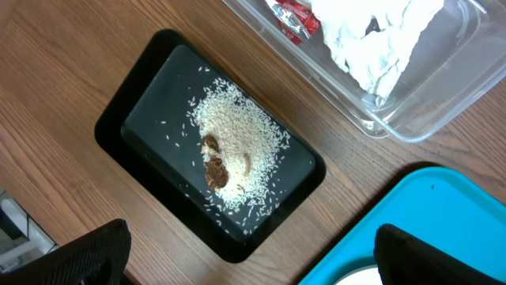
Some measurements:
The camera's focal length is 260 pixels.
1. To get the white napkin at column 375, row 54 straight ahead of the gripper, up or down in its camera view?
Up.
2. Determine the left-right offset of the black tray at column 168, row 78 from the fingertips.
Left: 11.9 cm.
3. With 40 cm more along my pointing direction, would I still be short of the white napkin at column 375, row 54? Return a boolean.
False
